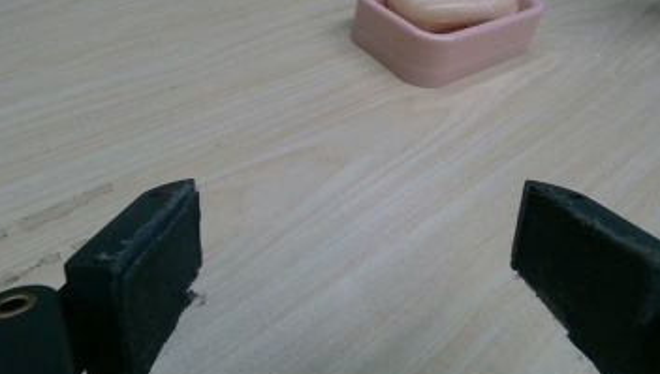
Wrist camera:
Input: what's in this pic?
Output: A wrist camera view of two dark gripper fingers over a light wood-grain surface, with a pink dish holding a pale bar of what looks like soap at the top.
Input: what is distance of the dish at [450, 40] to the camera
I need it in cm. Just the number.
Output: 25
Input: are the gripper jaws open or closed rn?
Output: The jaws are open, with a wide gap between them.
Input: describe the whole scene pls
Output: Two dark, worn-looking gripper fingers come in from the left and right over a pale wood-grain tabletop. A pink dish with a pale, smooth bar in it sits near the top edge, partly cut off. The surface between the fingers is empty, and there are a few scuff marks on the left.
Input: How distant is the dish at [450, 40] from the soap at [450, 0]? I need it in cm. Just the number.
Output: 3
